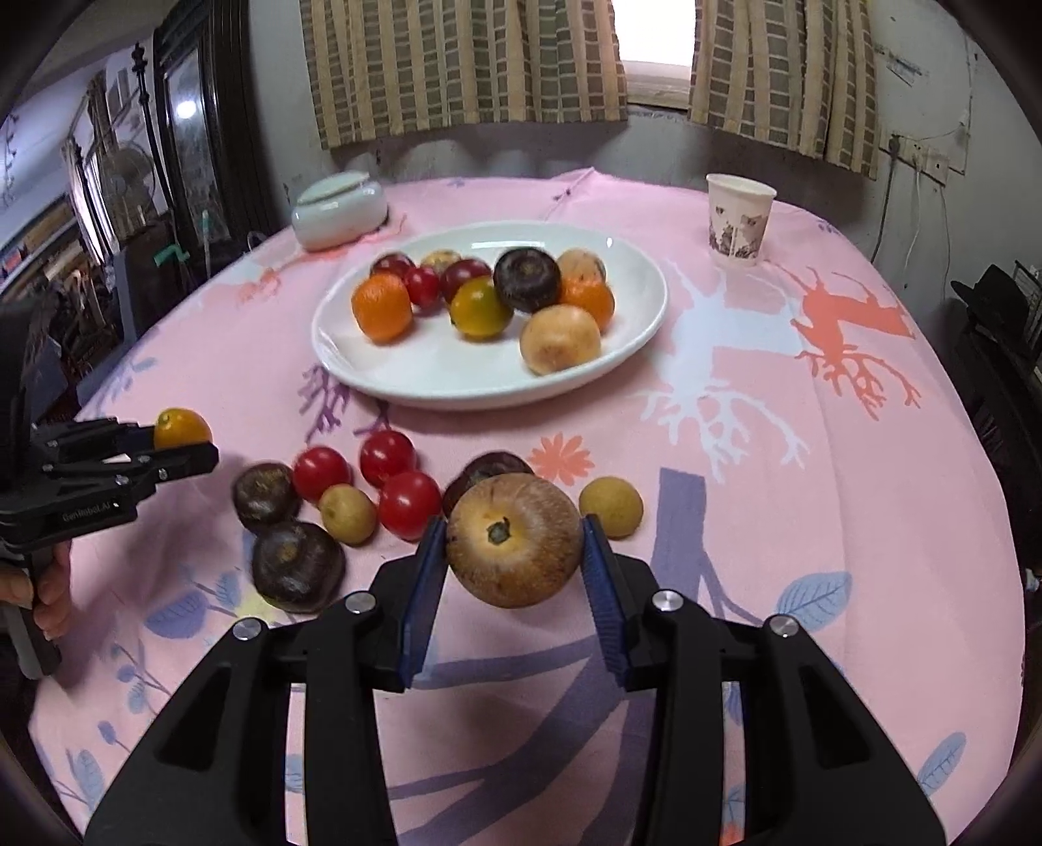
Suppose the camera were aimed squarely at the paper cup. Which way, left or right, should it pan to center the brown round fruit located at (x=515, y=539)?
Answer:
Left
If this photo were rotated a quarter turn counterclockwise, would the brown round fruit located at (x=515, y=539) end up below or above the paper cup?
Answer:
Below
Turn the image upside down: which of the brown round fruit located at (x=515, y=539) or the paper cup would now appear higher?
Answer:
The brown round fruit
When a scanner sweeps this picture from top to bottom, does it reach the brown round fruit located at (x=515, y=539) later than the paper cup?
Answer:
Yes
